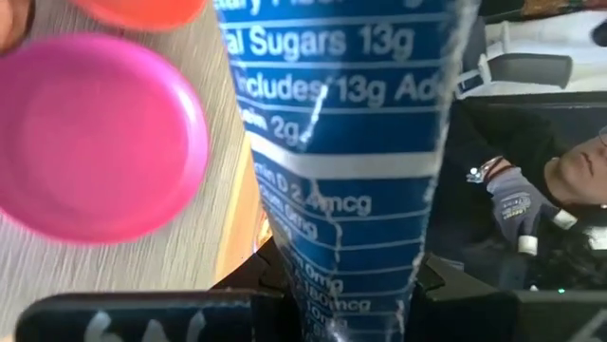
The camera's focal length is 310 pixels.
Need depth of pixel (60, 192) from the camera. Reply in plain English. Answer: From the viewpoint of this photo, pixel (60, 192) is 0.279 m away.
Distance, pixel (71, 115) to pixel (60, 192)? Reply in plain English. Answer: From pixel (71, 115) to pixel (60, 192) it is 0.072 m.
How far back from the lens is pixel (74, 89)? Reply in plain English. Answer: The camera is separated from pixel (74, 89) by 0.281 m.
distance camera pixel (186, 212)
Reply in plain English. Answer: The distance between the camera and pixel (186, 212) comes out to 0.382 m.
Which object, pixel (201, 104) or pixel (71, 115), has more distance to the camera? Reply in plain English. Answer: Out of pixel (201, 104) and pixel (71, 115), the one further from the camera is pixel (201, 104).
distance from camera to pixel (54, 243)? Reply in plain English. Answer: Pixel (54, 243) sits 0.285 m from the camera.
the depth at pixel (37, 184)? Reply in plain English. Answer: The range from the camera to pixel (37, 184) is 0.266 m.
